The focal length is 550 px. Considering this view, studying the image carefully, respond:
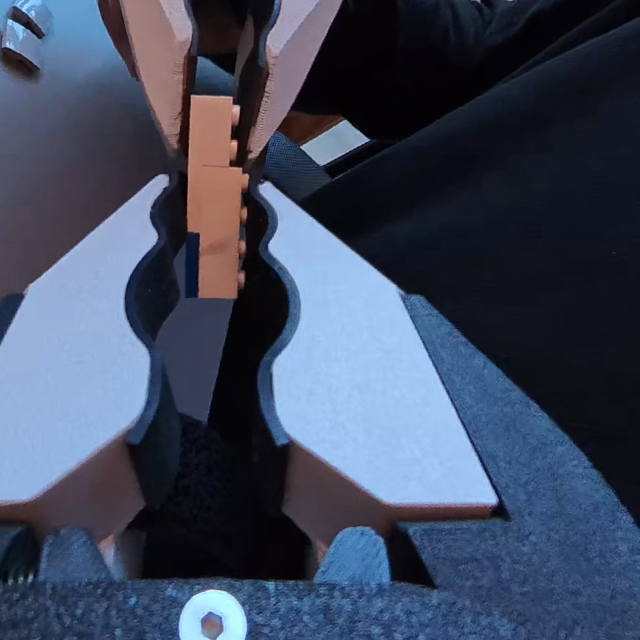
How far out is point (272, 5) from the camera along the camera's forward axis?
0.128m

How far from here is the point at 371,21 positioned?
307 mm

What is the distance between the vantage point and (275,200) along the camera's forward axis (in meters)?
0.121

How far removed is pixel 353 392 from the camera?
82 millimetres

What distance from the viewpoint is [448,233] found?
0.281 m

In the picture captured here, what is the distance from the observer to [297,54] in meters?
0.130

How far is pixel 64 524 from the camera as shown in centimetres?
6.4
